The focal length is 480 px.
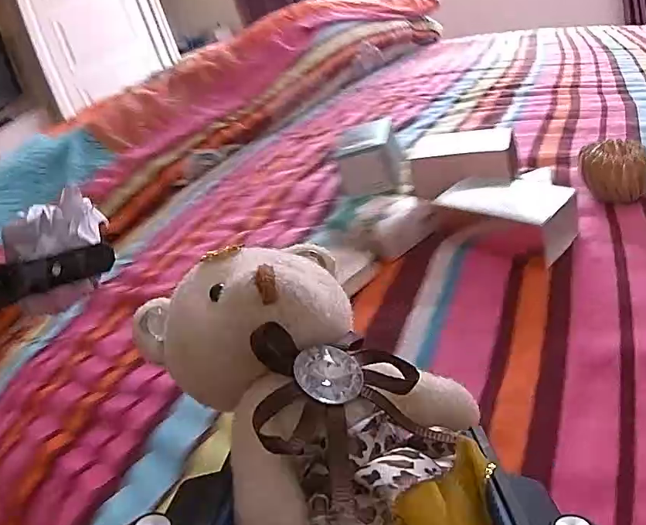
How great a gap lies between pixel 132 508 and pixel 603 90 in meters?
0.666

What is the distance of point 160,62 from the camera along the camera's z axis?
244.3 cm

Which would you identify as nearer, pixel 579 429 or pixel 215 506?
pixel 215 506

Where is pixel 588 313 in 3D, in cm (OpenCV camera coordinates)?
(13.4, 2.3, 21.3)

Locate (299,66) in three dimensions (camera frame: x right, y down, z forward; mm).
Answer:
(-51, -383, 874)

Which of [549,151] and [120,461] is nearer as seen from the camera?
[120,461]

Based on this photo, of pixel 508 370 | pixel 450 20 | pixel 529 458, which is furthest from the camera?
pixel 450 20

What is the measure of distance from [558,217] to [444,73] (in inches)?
27.25

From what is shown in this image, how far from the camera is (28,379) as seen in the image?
1.193 ft

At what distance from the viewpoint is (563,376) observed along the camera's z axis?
0.618 ft

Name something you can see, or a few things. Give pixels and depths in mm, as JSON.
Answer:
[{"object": "folded quilt", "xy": [278, 66], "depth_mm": 854}, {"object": "round woven ball", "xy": [616, 171], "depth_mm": 275}, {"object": "teddy bear", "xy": [332, 422], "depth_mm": 101}]

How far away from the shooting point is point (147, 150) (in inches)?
26.43

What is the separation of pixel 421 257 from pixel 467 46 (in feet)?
3.539

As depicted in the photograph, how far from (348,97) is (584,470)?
83.1 centimetres

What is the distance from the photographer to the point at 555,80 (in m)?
0.625

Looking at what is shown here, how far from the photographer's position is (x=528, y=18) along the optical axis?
228.4 centimetres

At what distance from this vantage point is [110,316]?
0.407 m

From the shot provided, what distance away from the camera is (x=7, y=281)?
0.199 metres
